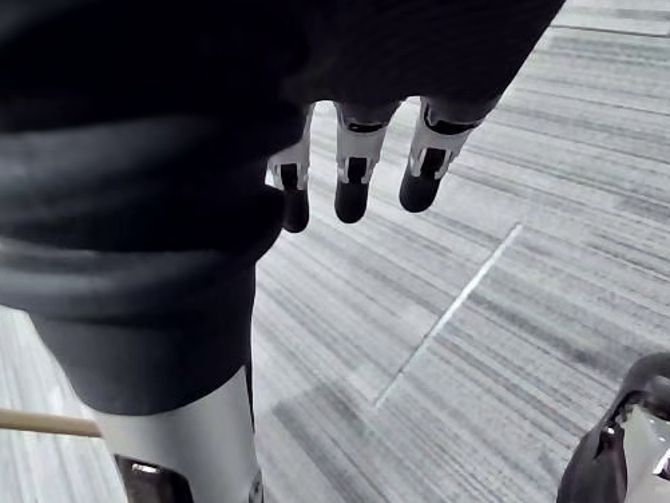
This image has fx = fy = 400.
1. What depth would a depth sensor at the camera report for the thin wooden bar at <16, 418>? Round it.
45 centimetres
2. what depth is the spot at <654, 31> at
Round it.
60 centimetres
3. The spot at <270, 400> or the spot at <558, 341>: which one is nearer the camera?
The spot at <558, 341>
4. Which object lies further away from the lens, the spot at <400, 388> or the spot at <451, 482>?
The spot at <400, 388>
5. What's the camera depth reading for the spot at <585, 135>? Round it.
58 centimetres
